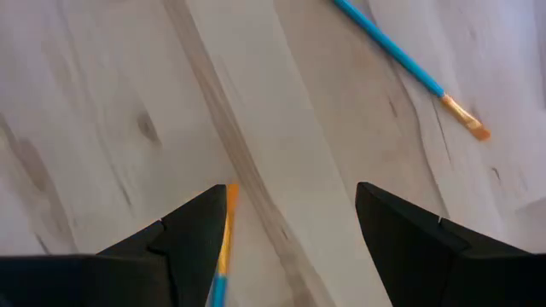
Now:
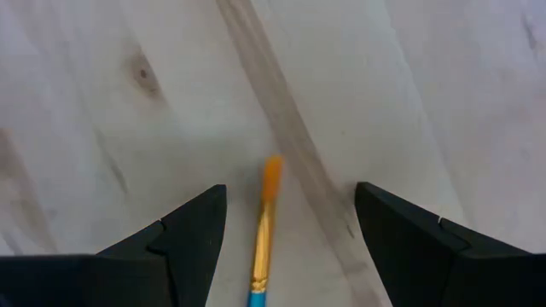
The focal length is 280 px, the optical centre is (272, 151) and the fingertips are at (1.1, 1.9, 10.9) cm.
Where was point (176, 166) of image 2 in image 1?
[167, 188]
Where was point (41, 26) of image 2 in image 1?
[72, 90]
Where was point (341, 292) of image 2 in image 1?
[279, 277]
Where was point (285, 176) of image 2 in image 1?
[241, 197]
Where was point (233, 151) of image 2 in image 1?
[206, 179]
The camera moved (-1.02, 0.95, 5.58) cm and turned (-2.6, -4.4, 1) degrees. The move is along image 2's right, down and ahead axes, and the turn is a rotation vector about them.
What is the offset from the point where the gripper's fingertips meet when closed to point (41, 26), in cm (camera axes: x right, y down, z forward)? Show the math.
In image 1: (72, 90)
Lens distortion: small
Corrected for the turn = (72, 90) rotated by (2.6, 4.4, -1) degrees = (100, 83)
Parallax in x = 100 - 41 = 59 px
Pixels from centre = 100 - 272 = -172 px
Depth = (focal length * move right - pixels from centre * move ahead) / parallax = (280 * (-1.02) - (-172) * 5.58) / 59 = (-285.6 - (-959.76)) / 59 = 674.16 / 59 = 11.4 cm
Right of the camera = (x - centre x) * depth / focal length = (41 - 272) * 11.4 / 280 = -9.4 cm
Down from the camera = (y - centre y) * depth / focal length = (26 - 151) * 11.4 / 280 = -5.1 cm
From the fingertips = (right, down, depth) - fingertips = (-9.4, -5.1, 11.4) - (1.1, 1.9, 10.9) = (-10.5, -7.0, 0.5) cm
Would closing now pinch that exact spot? no
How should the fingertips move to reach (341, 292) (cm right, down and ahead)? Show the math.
In image 1: (279, 277)
Lens distortion: small
Corrected for the turn = (279, 277) rotated by (2.6, 4.4, -1) degrees = (302, 262)
Parallax in x = 302 - 341 = -39 px
Pixels from centre = 302 - 272 = 30 px
Depth = (focal length * move right - pixels from centre * move ahead) / parallax = (280 * (-1.02) - 30 * 5.58) / (-39) = (-285.6 - 167.4) / (-39) = -453 / (-39) = 11.6 cm
Right of the camera = (x - centre x) * depth / focal length = (341 - 272) * 11.6 / 280 = 2.9 cm
Down from the camera = (y - centre y) * depth / focal length = (292 - 151) * 11.6 / 280 = 5.8 cm
From the fingertips = (right, down, depth) - fingertips = (2.9, 5.8, 11.6) - (1.1, 1.9, 10.9) = (1.8, 3.9, 0.7) cm
Would closing now pinch that exact spot? no
